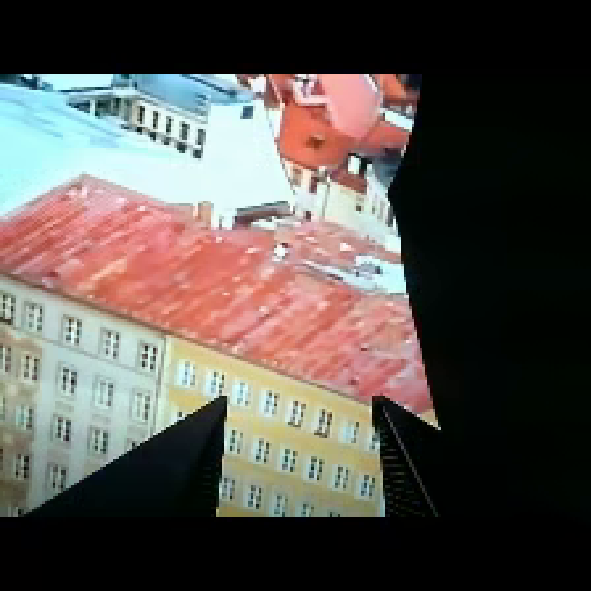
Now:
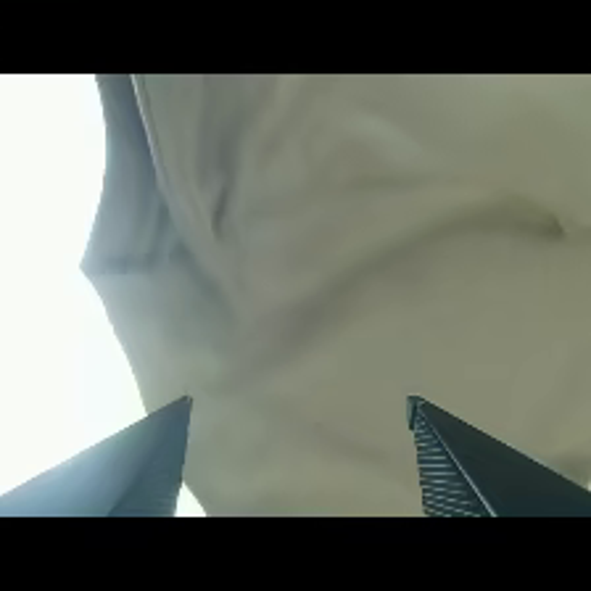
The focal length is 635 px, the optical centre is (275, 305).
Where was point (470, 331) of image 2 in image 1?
out of view
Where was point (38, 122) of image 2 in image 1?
out of view
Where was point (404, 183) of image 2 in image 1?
out of view
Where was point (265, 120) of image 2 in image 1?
out of view
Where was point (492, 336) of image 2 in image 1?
out of view
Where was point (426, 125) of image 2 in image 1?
out of view
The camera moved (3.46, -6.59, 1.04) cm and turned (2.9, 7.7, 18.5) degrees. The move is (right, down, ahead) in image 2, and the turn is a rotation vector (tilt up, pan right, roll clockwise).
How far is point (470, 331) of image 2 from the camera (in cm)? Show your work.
In image 1: out of view, so can't triangulate
Estimated depth ≈ 35.0 cm
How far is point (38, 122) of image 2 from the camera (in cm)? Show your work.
In image 1: out of view, so can't triangulate
Estimated depth ≈ 27.2 cm
